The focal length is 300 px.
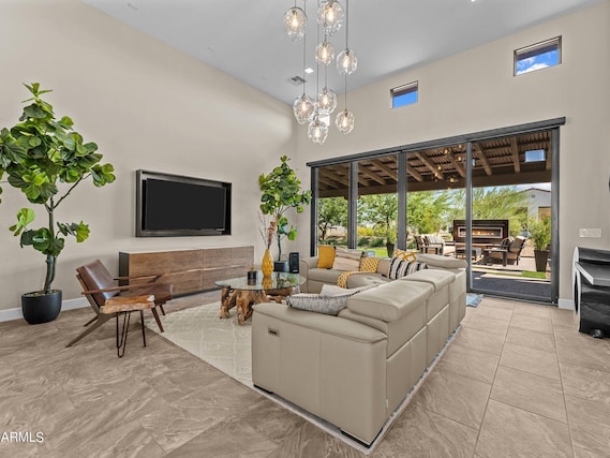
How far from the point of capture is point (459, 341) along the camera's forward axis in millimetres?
3056

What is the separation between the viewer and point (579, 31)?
4.24 meters

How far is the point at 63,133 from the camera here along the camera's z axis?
3.42 metres

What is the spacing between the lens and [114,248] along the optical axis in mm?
4624

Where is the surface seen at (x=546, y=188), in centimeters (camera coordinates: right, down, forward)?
(377, -64, 461)

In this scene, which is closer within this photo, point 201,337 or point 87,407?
point 87,407

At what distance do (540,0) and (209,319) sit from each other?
6.14 metres

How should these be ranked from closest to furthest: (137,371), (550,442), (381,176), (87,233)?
(550,442)
(137,371)
(87,233)
(381,176)

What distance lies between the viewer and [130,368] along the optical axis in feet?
8.17

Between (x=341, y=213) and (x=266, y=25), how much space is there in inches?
159

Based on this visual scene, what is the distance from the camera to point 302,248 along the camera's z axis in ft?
25.3

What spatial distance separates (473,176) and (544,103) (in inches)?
55.2

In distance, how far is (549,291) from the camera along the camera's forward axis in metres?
4.57

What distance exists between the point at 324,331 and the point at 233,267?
4188 mm

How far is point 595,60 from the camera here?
4123mm

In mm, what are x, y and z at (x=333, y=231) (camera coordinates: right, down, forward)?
(713, 52, 7298)

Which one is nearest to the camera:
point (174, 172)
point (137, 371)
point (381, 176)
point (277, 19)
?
point (137, 371)

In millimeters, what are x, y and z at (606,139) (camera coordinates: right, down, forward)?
(4122, -1217, 4017)

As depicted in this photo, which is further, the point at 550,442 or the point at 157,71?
the point at 157,71

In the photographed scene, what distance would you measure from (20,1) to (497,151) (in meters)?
7.18

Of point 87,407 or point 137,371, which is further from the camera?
point 137,371

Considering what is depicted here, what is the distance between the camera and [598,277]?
8.94 feet

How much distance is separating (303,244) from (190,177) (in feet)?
10.8
